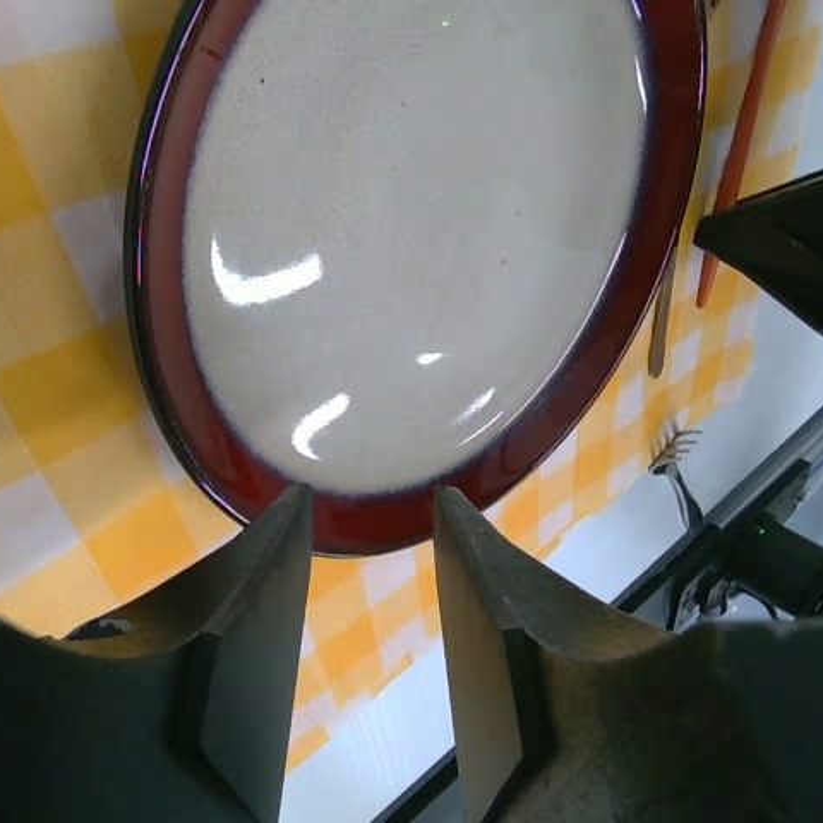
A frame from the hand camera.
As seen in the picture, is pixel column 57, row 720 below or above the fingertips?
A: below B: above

A

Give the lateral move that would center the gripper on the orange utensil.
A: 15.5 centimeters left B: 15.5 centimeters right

B

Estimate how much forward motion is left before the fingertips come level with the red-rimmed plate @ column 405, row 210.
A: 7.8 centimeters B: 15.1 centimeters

A

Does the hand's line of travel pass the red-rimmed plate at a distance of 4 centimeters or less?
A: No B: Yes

B

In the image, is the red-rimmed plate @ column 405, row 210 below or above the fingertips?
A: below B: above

B

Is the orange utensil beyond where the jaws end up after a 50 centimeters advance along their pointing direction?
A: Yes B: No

B

